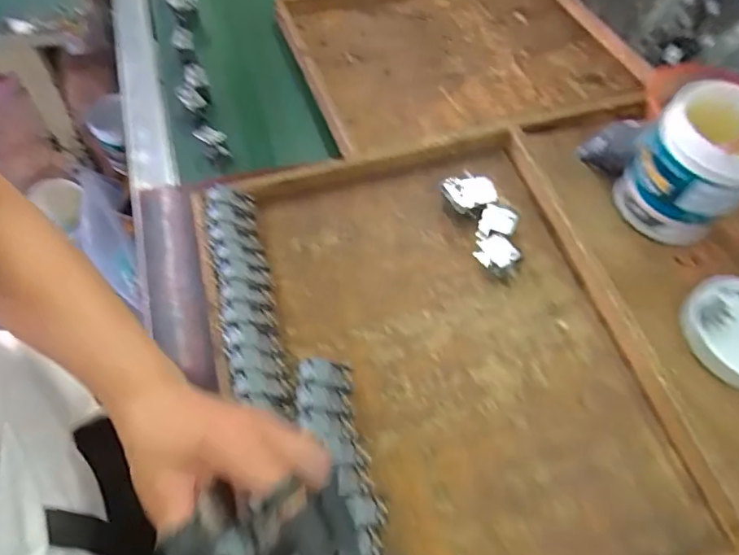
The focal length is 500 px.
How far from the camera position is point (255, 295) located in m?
0.498

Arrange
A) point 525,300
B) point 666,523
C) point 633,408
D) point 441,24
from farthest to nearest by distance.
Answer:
point 441,24, point 525,300, point 633,408, point 666,523

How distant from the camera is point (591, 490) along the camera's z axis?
43.0 centimetres

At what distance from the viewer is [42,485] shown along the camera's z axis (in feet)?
1.043

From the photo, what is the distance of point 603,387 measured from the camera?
1.544 feet

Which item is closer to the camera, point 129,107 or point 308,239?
point 308,239

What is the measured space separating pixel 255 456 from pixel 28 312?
7.08 inches

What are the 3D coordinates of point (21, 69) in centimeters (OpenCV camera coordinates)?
(-52.7, -31.4, 75.7)

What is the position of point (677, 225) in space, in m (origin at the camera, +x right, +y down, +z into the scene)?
(0.340, -0.057, 0.557)

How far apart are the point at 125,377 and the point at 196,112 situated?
0.477 meters

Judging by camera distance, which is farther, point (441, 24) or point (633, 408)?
point (441, 24)

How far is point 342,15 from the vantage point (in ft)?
2.678

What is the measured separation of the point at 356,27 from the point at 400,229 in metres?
0.422

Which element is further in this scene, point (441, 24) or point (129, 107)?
point (441, 24)

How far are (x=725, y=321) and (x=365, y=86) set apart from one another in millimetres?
547

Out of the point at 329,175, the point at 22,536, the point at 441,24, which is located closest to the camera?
the point at 22,536

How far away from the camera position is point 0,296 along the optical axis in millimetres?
315

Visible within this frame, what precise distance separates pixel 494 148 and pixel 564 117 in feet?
0.488

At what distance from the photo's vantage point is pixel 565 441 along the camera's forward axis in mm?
450

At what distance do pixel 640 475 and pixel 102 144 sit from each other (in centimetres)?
111.3

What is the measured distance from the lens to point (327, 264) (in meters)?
0.560

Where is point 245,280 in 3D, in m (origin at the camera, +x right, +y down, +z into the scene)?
(-0.124, 0.003, 0.493)

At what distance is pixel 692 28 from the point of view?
1176 millimetres
